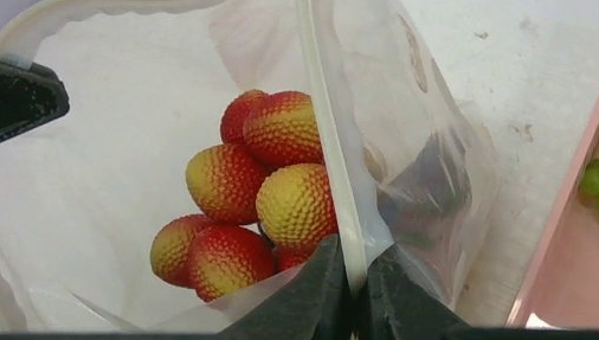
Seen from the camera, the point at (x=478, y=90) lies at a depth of 16 inches.
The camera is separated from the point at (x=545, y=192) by 14 inches.
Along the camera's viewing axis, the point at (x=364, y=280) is 5 inches out.
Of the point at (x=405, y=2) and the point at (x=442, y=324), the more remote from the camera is the point at (x=405, y=2).
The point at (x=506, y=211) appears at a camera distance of 14 inches.
